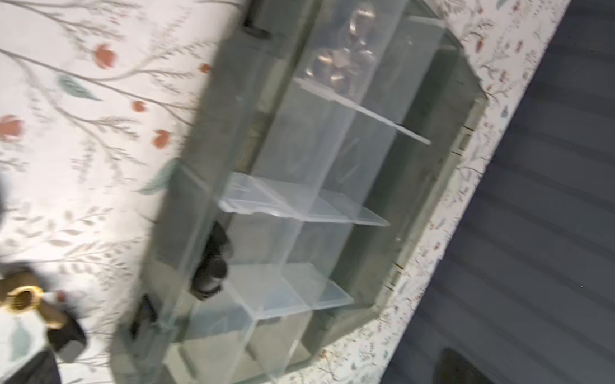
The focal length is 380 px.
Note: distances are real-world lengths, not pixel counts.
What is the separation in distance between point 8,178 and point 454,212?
0.599 meters

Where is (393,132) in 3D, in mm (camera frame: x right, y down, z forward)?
(58, -41, 279)

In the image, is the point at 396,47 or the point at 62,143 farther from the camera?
the point at 396,47

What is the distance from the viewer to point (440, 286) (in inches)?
28.69

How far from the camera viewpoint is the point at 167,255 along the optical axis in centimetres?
21.4

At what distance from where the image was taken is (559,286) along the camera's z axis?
62.9 centimetres

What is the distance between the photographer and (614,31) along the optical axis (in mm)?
602

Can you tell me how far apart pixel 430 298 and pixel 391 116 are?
533 millimetres

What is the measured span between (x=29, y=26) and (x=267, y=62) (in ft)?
0.356

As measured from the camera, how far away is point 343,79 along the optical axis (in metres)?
0.230

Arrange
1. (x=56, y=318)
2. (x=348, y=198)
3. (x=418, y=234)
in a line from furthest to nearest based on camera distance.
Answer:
(x=418, y=234)
(x=348, y=198)
(x=56, y=318)

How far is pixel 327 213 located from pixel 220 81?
114 mm

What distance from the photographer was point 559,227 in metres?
0.632

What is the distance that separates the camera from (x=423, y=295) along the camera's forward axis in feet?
2.451

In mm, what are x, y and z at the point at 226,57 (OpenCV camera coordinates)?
(-47, -73, 208)

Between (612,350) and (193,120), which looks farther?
(612,350)

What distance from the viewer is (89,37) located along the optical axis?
159mm

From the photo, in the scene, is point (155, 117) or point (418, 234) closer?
point (155, 117)

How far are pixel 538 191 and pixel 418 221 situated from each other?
9.78 inches

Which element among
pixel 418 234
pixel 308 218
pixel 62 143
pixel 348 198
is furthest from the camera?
pixel 418 234

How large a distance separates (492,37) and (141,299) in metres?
0.455

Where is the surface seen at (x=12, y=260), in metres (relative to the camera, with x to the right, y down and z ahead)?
(-0.155, 0.034, 0.179)

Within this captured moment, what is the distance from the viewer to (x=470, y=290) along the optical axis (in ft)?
2.300
